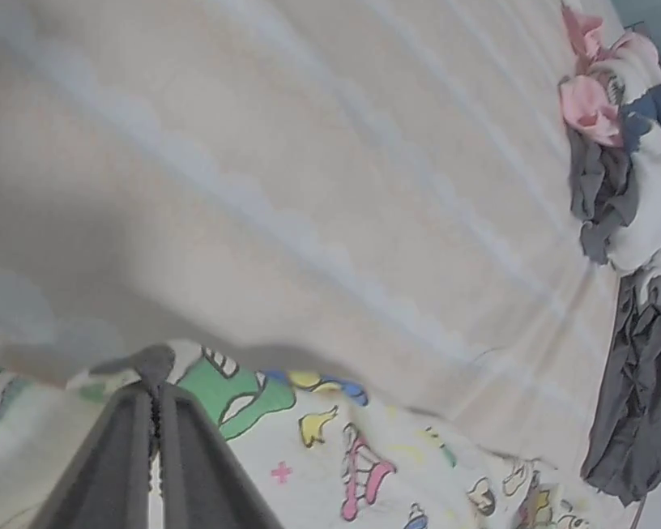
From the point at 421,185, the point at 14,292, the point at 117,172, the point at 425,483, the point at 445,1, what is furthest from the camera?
the point at 445,1

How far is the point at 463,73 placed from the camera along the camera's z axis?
29.7cm

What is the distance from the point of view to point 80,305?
0.124 m

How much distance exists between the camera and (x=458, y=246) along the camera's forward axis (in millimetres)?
280

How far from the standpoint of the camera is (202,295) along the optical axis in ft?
0.515

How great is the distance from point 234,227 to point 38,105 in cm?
8.9

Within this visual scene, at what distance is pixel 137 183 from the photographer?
136 mm

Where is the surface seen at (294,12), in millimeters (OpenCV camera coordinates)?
(-10, -121, 187)

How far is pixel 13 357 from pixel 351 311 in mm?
150

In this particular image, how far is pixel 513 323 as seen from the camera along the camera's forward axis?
33.9 cm

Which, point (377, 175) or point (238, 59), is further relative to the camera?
point (377, 175)

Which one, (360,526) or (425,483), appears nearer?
(360,526)

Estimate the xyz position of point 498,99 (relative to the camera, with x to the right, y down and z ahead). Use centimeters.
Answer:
(14.2, -12.3, 33.4)

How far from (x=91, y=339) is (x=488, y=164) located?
0.938 feet

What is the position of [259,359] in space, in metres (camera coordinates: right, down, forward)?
(-0.028, 0.040, 0.177)

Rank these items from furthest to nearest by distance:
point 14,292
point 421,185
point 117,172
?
1. point 421,185
2. point 117,172
3. point 14,292

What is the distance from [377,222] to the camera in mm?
225

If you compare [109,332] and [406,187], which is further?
[406,187]

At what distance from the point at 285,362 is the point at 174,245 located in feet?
0.238

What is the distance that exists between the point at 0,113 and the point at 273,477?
0.162 meters

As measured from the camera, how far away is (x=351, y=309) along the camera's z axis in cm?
21.4

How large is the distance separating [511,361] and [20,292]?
33.3 centimetres

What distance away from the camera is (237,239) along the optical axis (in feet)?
0.547
